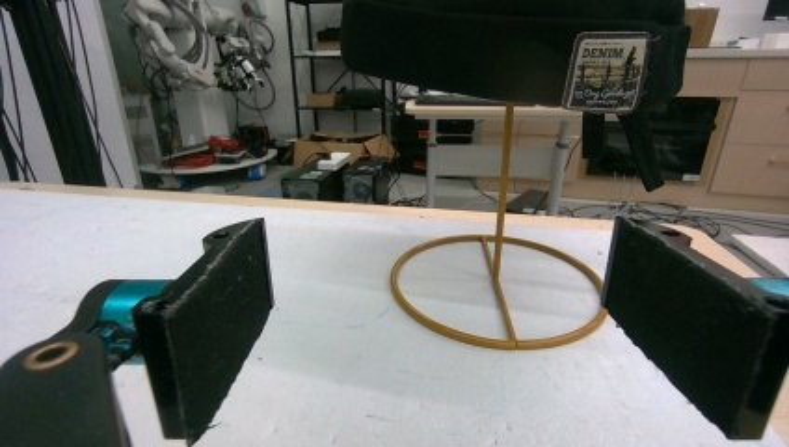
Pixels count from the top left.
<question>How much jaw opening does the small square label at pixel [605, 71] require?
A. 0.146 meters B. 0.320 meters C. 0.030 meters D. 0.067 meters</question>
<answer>C</answer>
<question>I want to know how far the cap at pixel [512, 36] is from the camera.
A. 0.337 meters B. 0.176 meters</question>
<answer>B</answer>
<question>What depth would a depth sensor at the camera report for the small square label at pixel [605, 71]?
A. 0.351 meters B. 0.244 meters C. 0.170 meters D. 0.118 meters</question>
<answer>C</answer>
